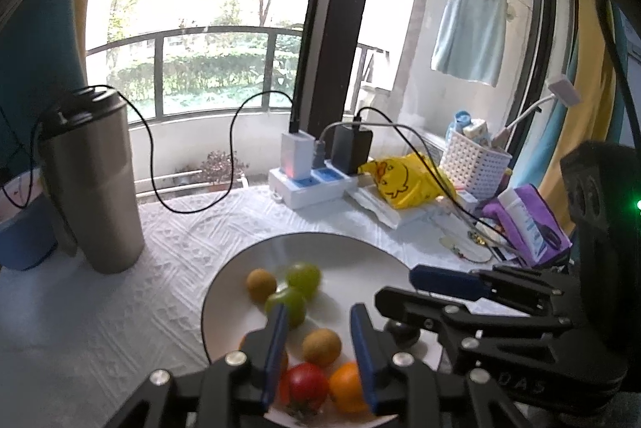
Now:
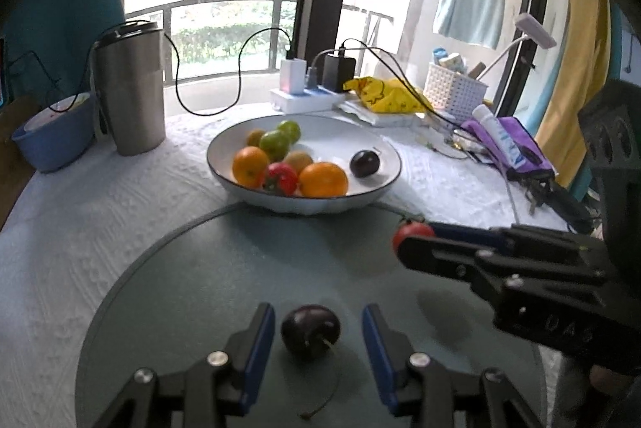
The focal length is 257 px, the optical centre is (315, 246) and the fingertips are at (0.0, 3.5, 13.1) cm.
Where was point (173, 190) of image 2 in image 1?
[166, 357]
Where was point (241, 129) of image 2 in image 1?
[241, 267]
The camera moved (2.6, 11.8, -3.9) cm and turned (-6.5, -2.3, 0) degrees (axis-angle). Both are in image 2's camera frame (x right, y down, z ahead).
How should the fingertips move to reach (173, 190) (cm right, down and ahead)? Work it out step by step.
Match in image 1: (166, 357)
Lens distortion: too large to triangulate
Estimated depth ≈ 20.8 cm
Right of the camera ≈ -13.1 cm
Down from the camera ≈ -5.3 cm
Offset = (right, down, depth) - fingertips = (-13.1, -5.3, 20.8) - (0.0, 3.5, 13.1) = (-13.1, -8.8, 7.7) cm
Is that point where the fingertips would close? no
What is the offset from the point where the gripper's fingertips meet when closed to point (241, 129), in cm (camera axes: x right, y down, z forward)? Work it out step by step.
Match in image 1: (241, 267)
Lens distortion: too large to triangulate
Estimated depth ≈ 24.8 cm
Right of the camera ≈ -8.0 cm
Down from the camera ≈ -12.6 cm
Offset = (right, down, depth) - fingertips = (-8.0, -12.6, 24.8) - (0.0, 3.5, 13.1) = (-8.0, -16.1, 11.7) cm
Is that point where the fingertips would close? no
